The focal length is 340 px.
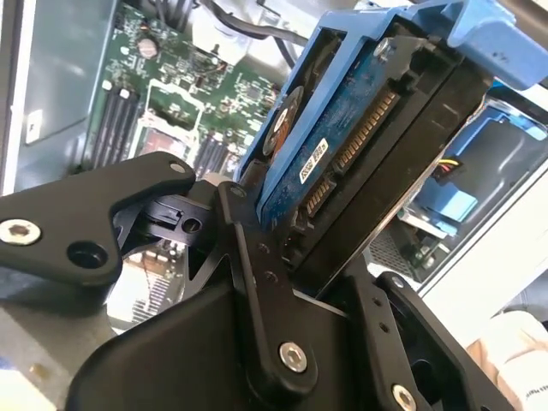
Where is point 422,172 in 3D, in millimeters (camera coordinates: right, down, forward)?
(37, -9, 85)

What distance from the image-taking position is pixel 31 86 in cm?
27.0

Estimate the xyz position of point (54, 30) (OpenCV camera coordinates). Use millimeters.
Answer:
(-176, -143, 268)

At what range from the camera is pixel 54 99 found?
12.42 inches

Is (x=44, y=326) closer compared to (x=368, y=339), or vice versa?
(x=44, y=326)

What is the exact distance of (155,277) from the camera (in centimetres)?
49.5

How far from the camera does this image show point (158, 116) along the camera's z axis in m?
0.41

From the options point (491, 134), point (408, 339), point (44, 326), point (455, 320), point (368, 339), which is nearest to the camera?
point (44, 326)

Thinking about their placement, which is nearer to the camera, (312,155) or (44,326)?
(44,326)

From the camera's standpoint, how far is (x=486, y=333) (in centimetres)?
93.5

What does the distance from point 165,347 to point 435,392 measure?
72 mm

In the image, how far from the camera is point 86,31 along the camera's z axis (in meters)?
0.32

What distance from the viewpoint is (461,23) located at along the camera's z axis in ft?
0.23

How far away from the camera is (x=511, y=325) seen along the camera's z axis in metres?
0.92

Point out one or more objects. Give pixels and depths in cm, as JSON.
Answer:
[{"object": "disk", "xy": [360, 162], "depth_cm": 8.9}]

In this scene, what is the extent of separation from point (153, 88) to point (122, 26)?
0.07 meters

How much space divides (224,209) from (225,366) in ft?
0.15

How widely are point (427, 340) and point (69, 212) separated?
0.10m
